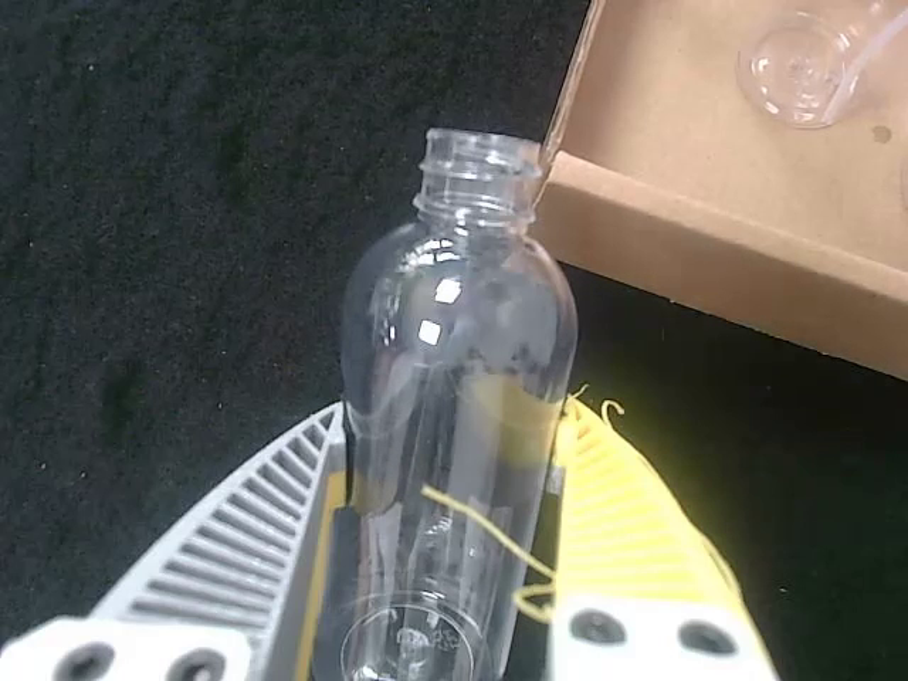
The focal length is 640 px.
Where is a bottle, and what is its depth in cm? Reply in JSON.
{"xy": [458, 344], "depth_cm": 10.4}
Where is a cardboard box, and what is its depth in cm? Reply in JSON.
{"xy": [820, 273], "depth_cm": 14.9}
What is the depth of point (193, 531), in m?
0.092
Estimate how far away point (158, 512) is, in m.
0.177
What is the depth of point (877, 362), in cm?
18.5
